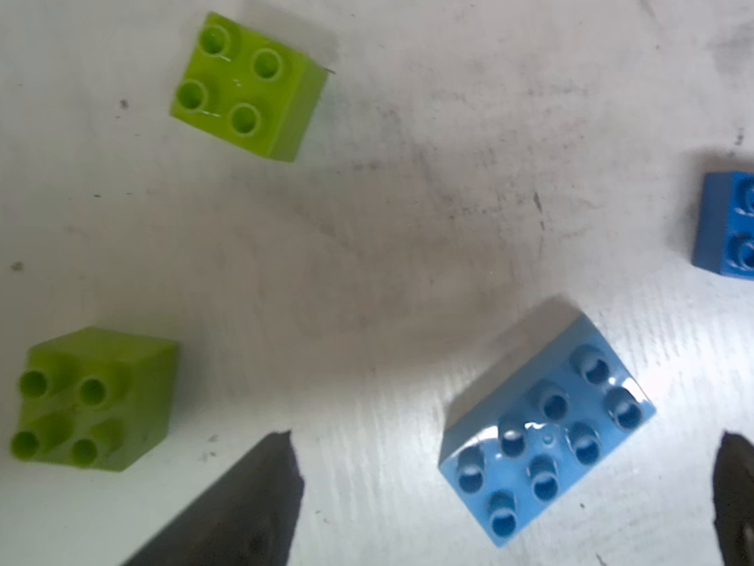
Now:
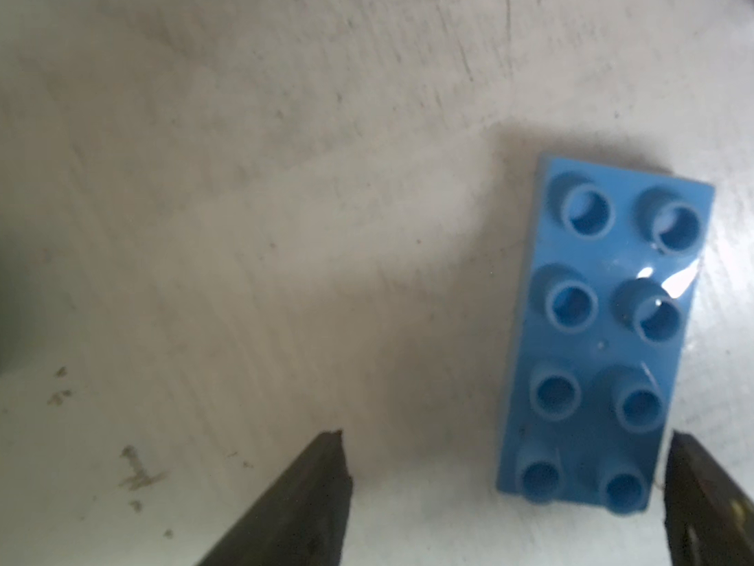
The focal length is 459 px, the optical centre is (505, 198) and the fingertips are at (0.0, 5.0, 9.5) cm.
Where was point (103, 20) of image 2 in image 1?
[295, 218]
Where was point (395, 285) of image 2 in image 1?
[446, 403]
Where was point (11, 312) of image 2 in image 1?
[190, 392]
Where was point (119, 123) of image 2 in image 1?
[291, 280]
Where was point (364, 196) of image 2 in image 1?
[437, 344]
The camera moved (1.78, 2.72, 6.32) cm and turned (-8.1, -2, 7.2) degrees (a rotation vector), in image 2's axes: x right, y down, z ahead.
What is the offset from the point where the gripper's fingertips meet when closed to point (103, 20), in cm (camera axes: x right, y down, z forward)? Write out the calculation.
In image 1: (295, 218)
Lens distortion: small
Corrected for the turn = (295, 218) rotated by (8.1, 2, -7.2) degrees = (314, 178)
Parallax in x = 314 - 103 = 211 px
Pixels from centre = 314 - 505 = -191 px
Depth = (focal length · move right - pixels from centre · move ahead) / parallax = (459 · 1.78 - (-191) · 6.32) / 211 = (817.02 - (-1207.12)) / 211 = 2024.14 / 211 = 9.6 cm
Right of the camera ≈ -8.5 cm
Down from the camera ≈ -3.5 cm
Offset = (right, down, depth) - fingertips = (-8.5, -3.5, 9.6) - (0.0, 5.0, 9.5) = (-8.5, -8.5, 0.1) cm
Would the fingertips close on that exact spot? no
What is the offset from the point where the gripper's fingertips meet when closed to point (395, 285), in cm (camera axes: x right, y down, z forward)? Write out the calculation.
In image 1: (446, 403)
Lens distortion: small
Corrected for the turn = (446, 403) rotated by (8.1, 2, -7.2) degrees = (486, 333)
Parallax in x = 486 - 395 = 91 px
Pixels from centre = 486 - 505 = -19 px
Depth = (focal length · move right - pixels from centre · move ahead) / parallax = (459 · 1.78 - (-19) · 6.32) / 91 = (817.02 - (-120.08)) / 91 = 937.1 / 91 = 10.3 cm
Right of the camera ≈ -2.5 cm
Down from the camera ≈ 1.8 cm
Offset = (right, down, depth) - fingertips = (-2.5, 1.8, 10.3) - (0.0, 5.0, 9.5) = (-2.5, -3.2, 0.8) cm
Would the fingertips close on that exact spot? no
